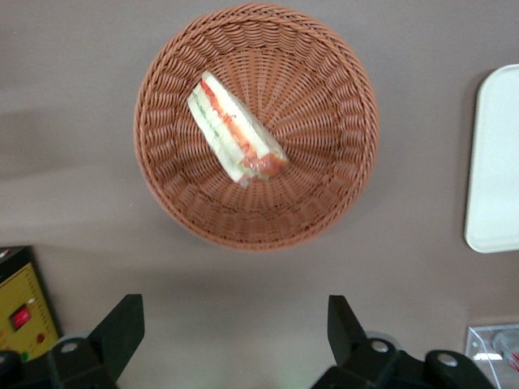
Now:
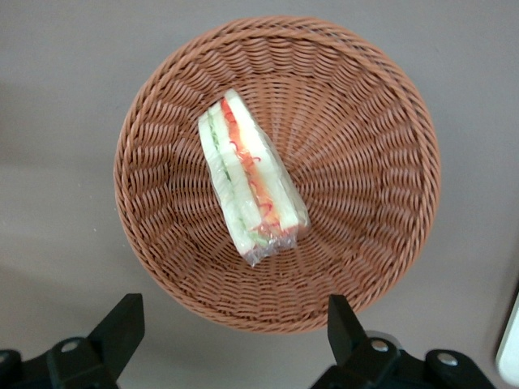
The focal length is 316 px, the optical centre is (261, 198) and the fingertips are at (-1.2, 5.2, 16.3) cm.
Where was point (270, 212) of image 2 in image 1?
[249, 149]
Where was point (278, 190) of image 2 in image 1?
[251, 133]
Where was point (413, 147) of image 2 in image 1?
[350, 81]
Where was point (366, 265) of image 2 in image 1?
[339, 182]
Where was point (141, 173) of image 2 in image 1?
[155, 149]
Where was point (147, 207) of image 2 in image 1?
[166, 174]
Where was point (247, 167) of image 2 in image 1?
[228, 123]
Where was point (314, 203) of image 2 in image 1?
[289, 143]
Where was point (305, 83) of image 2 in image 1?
[260, 53]
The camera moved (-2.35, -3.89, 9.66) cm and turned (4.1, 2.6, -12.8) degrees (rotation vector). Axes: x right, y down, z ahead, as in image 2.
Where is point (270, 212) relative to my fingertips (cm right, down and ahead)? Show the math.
In image 1: (249, 149)
Lens distortion: small
Corrected for the turn = (249, 149) rotated by (-4.1, -2.6, 12.8) degrees = (243, 169)
Parallax in y = 169 - 212 = -43 px
Pixels from centre = 169 - 198 = -29 px
Depth = (focal length * move down - pixels from centre * move ahead) / parallax = (316 * (-3.89) - (-29) * 9.66) / (-43) = (-1229.24 - (-280.14)) / (-43) = -949.1 / (-43) = 22.1 cm
Right of the camera = (x - centre x) * depth / focal length = (270 - 261) * 22.1 / 316 = 0.6 cm
Down from the camera = (y - centre y) * depth / focal length = (212 - 198) * 22.1 / 316 = 1.0 cm
From the fingertips = (right, down, depth) - fingertips = (0.6, 1.0, 22.1) - (-1.2, 5.2, 16.3) = (1.8, -4.2, 5.8) cm
Is that point where the fingertips would close? no
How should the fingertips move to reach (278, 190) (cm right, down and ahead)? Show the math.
In image 1: (251, 133)
Lens distortion: small
Corrected for the turn = (251, 133) rotated by (-4.1, -2.6, 12.8) degrees = (249, 154)
Parallax in y = 154 - 190 = -36 px
Pixels from centre = 154 - 198 = -44 px
Depth = (focal length * move down - pixels from centre * move ahead) / parallax = (316 * (-3.89) - (-44) * 9.66) / (-36) = (-1229.24 - (-425.04)) / (-36) = -804.2 / (-36) = 22.3 cm
Right of the camera = (x - centre x) * depth / focal length = (278 - 261) * 22.3 / 316 = 1.2 cm
Down from the camera = (y - centre y) * depth / focal length = (190 - 198) * 22.3 / 316 = -0.6 cm
From the fingertips = (right, down, depth) - fingertips = (1.2, -0.6, 22.3) - (-1.2, 5.2, 16.3) = (2.4, -5.8, 6.0) cm
Is that point where the fingertips would close? no
